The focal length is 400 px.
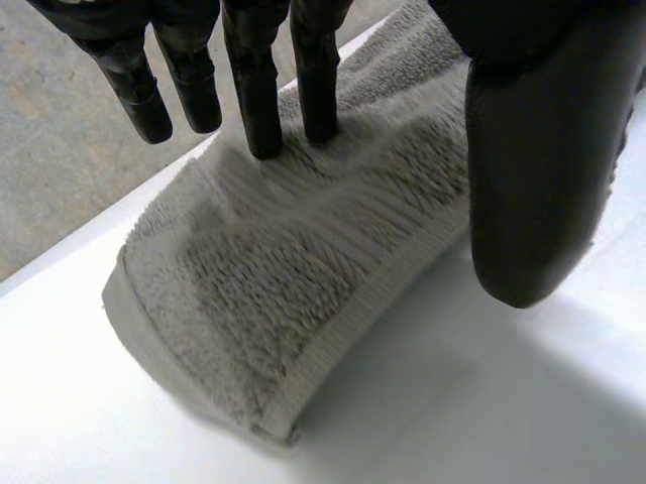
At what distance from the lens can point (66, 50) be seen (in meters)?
0.475

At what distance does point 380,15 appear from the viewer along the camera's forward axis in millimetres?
618

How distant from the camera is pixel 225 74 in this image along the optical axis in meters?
0.554

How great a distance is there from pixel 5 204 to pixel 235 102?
0.328 meters

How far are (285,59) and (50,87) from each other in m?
0.306

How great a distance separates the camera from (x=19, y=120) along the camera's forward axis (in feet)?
1.574

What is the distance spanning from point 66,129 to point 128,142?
0.073 metres

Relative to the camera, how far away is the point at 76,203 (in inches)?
21.06

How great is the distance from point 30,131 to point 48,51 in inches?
3.88

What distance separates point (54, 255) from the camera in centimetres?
50.5

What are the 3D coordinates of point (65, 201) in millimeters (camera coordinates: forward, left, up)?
(529, 348, 60)

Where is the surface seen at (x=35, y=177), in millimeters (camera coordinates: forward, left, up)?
(507, 372, 87)

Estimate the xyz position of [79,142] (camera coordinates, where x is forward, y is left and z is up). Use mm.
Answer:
(513, 319, 134)

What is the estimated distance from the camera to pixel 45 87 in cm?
47.9

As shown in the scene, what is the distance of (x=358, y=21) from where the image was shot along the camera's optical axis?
1.994 ft

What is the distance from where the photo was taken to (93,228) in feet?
1.690

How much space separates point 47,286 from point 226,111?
323mm
